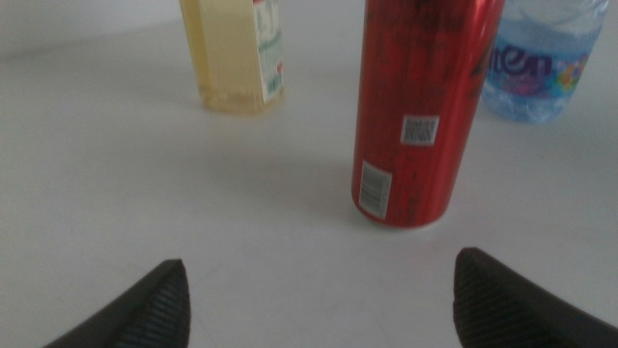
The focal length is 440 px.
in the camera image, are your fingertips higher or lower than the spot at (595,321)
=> higher
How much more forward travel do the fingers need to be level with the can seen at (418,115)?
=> about 0.087 m
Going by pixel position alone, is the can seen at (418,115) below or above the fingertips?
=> above
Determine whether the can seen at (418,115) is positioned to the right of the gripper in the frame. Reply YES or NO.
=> YES
